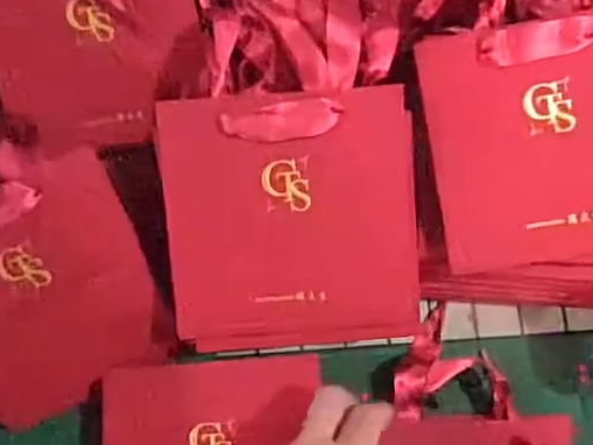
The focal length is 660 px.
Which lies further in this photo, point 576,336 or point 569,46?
point 576,336

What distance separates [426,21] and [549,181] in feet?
0.431

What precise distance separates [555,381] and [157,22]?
14.23 inches

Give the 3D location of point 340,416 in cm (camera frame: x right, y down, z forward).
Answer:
(2.5, 10.8, 36.7)

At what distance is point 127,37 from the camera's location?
17.13 inches

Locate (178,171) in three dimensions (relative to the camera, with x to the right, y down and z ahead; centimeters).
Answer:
(-6.7, -2.9, 37.5)

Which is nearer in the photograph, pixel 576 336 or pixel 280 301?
pixel 280 301

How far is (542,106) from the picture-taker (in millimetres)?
387

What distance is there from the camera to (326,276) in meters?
0.393

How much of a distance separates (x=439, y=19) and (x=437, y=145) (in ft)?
0.302

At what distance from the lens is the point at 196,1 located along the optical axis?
44.0 centimetres

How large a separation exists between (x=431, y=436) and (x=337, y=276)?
5.02 inches

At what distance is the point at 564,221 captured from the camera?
39.1 centimetres

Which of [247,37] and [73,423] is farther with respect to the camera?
[73,423]

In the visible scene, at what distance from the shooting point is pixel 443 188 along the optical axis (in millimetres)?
398

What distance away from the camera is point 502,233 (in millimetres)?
396

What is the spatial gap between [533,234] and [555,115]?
0.070 meters

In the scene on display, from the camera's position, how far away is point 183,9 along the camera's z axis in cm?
43.9

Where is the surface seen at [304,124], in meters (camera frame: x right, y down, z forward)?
(0.005, -0.056, 0.374)

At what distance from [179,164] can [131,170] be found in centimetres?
5.2

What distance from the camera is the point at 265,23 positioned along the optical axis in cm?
40.0
